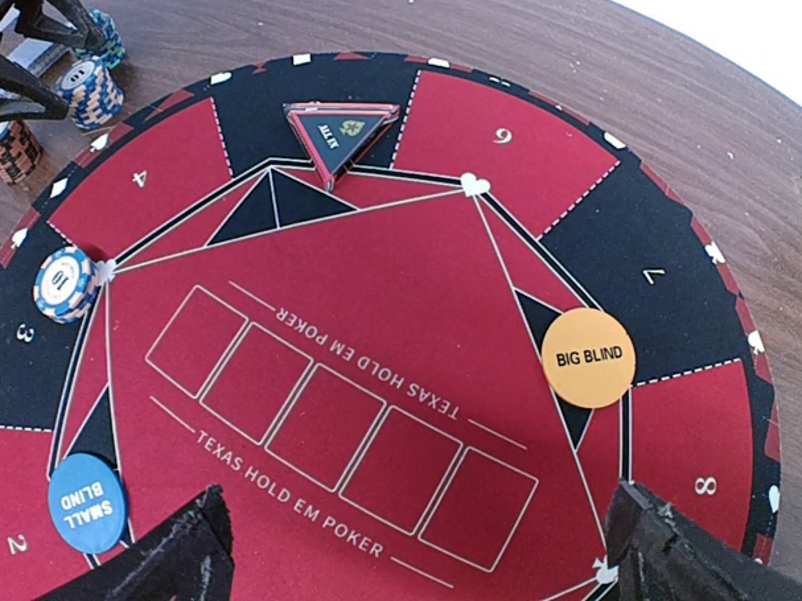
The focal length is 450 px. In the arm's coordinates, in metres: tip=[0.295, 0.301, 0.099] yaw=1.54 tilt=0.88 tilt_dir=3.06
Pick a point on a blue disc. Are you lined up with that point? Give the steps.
Blue disc: pixel (87, 502)
Going straight down, the gripper lands at: (413, 506)
Error right in the picture: about -0.151 m
Error up in the picture: about -0.015 m
Picture right, in the arm's axes = (cos(yaw), sin(yaw)) = (cos(1.54), sin(1.54)) = (0.031, 1.000)
Picture up, in the arm's axes = (-sin(yaw), cos(yaw)) = (-1.000, 0.031)
Move = error right * picture right + error up * picture up = -0.151 * (0.031, 1.000) + (-0.015) * (-1.000, 0.031) = (0.010, -0.151) m
New position = tip + move = (0.295, 0.301) + (0.010, -0.151) = (0.305, 0.150) m
Distance to move = sqrt(0.010^2 + (-0.151)^2) = 0.151 m
Lined up (within 0.02 m)? 0.151 >= 0.02, so no
